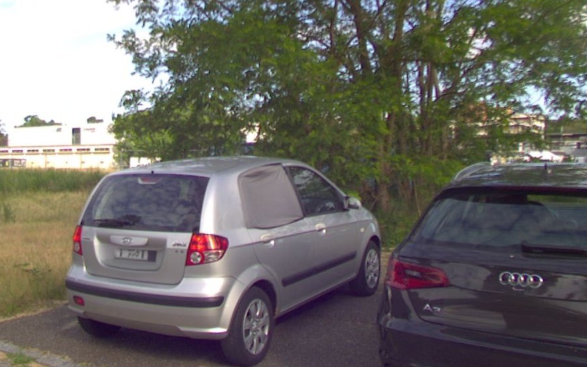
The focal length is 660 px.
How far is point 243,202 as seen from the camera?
4908mm

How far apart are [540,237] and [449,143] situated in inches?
492

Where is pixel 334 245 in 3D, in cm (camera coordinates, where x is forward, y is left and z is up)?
(606, -33, -53)

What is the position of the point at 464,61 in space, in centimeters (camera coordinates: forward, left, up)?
(1064, -251, 181)

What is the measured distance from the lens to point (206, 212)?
17.8 feet

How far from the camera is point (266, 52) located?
31.2 ft

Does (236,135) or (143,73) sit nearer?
(236,135)

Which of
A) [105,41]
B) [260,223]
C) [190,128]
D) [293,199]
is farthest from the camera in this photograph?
[105,41]

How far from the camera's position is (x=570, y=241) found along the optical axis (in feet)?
11.8

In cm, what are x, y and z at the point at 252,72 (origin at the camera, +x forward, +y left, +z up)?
(863, 55, 141)

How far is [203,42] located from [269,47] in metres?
0.95

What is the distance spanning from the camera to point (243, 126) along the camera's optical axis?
8.48 m

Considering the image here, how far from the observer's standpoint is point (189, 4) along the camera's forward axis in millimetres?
9336

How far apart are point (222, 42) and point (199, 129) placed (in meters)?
1.81

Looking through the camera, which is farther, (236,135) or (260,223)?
(236,135)

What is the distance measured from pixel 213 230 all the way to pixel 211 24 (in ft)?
14.8

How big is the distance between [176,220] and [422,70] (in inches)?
504

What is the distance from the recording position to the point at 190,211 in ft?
16.8

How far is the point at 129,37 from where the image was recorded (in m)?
12.0

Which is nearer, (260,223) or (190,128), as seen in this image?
(260,223)

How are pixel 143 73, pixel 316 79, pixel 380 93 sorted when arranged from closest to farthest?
pixel 316 79, pixel 380 93, pixel 143 73

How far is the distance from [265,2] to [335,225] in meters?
4.34

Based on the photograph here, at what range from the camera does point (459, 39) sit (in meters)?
9.95
